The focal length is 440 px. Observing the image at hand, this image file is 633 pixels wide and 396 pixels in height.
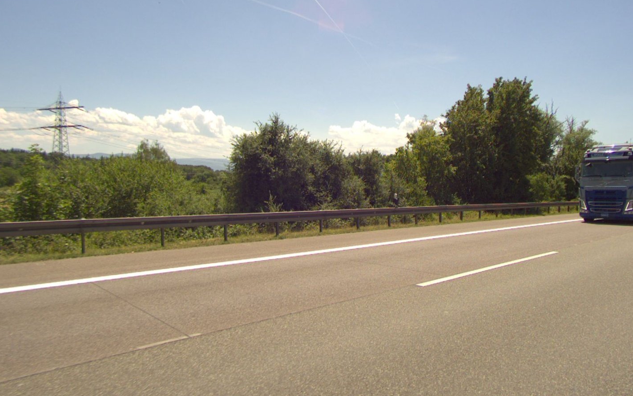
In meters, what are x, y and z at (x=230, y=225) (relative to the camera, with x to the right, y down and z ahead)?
(-3.07, 0.94, 15.78)

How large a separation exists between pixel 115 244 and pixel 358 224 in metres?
8.86

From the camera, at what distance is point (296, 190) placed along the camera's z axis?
1935 cm

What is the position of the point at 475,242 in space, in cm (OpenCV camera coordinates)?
(443, 120, 1242)

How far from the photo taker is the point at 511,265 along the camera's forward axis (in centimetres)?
882

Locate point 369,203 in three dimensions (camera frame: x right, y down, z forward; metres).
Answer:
(2.50, 0.24, 21.05)

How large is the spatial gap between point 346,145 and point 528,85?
58.0ft

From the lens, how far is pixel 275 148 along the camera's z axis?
18734 mm

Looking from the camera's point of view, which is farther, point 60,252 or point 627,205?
point 627,205

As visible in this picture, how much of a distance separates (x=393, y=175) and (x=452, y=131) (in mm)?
11218

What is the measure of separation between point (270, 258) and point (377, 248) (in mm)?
3092

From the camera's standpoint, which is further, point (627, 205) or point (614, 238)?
point (627, 205)

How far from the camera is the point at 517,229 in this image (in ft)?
55.2

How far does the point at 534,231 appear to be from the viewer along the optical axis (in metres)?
15.5

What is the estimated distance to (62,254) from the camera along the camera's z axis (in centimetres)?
961

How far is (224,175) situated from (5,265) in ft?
35.5

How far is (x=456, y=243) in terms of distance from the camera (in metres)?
12.2

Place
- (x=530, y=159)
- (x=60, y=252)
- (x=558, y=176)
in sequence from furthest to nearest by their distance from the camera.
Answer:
(x=558, y=176), (x=530, y=159), (x=60, y=252)

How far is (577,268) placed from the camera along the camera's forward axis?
8.51m

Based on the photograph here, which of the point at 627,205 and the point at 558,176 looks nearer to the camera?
the point at 627,205

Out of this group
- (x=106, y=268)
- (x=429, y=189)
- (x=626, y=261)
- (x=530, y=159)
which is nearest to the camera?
(x=106, y=268)

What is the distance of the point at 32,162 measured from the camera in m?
13.8

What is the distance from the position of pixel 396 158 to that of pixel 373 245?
16.8m
